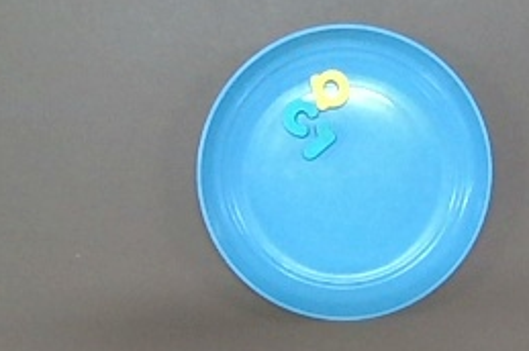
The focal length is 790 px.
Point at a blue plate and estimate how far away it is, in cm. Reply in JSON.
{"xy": [346, 211], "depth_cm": 55.4}
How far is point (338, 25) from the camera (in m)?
0.507
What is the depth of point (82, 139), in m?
0.543
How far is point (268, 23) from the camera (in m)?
0.532
